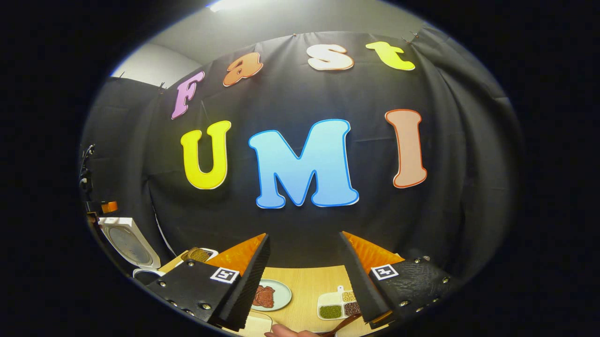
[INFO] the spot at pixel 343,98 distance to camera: 43 cm.
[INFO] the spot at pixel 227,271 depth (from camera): 6 cm.
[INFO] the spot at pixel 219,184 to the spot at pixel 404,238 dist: 75 cm.
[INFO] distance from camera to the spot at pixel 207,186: 51 cm.
